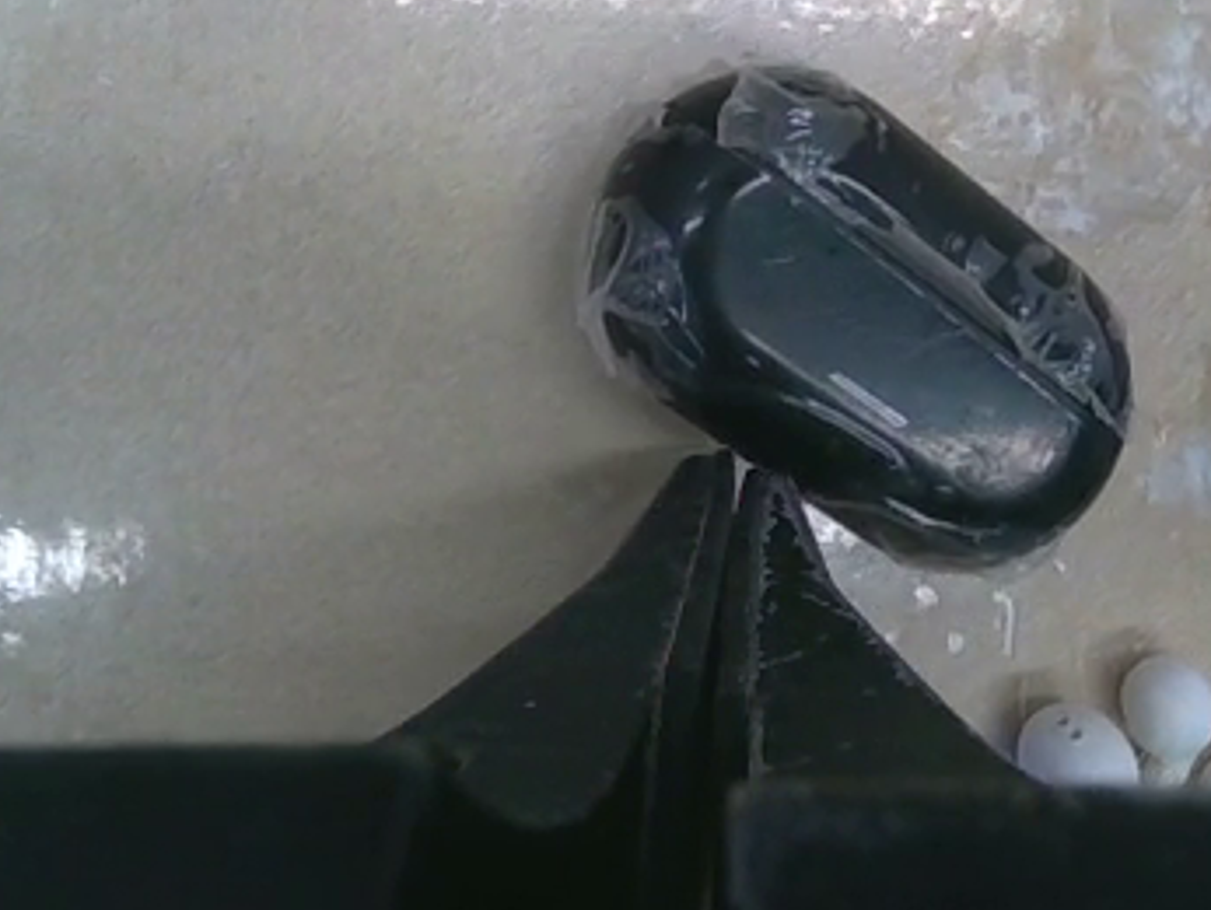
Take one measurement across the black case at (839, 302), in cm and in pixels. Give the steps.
True size ≈ 6.4 cm
Edge pixels: (624, 154), (1105, 485)
Size in the image = √((1105 - 624)² + (485 - 154)²) = 584 px
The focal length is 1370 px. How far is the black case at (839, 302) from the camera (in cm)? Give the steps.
Distance = focal length · true size / size in the image = 1370 · 6.4 / 584 = 15.0 cm
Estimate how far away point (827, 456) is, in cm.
14.2
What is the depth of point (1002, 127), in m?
0.17
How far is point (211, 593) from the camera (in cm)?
14.5
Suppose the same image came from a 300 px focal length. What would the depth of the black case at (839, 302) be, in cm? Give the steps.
Distance = focal length · true size / size in the image = 300 · 6.4 / 584 = 3.3 cm
